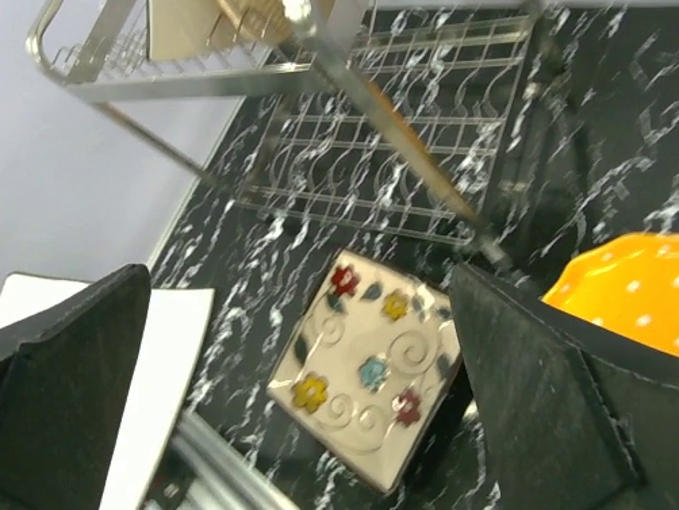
hmm, the dish rack at pixel 383,114... left of my hand or right? right
Forward gap along the approach axis between gripper tips and the dish rack at pixel 383,114? 20.0 cm
